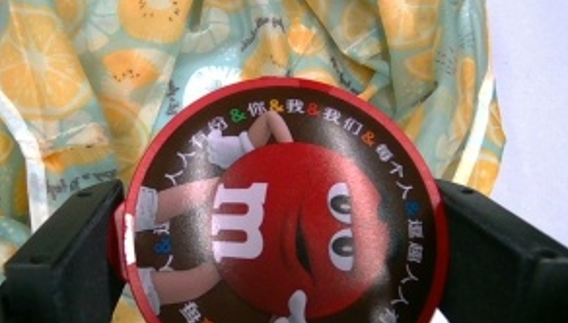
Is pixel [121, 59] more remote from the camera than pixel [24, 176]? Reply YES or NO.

YES

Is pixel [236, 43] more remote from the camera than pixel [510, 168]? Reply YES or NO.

NO

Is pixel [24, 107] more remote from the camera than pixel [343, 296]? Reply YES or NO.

YES

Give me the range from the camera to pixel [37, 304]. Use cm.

~6.0 centimeters

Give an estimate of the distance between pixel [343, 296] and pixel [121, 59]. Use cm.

~18.1 centimeters

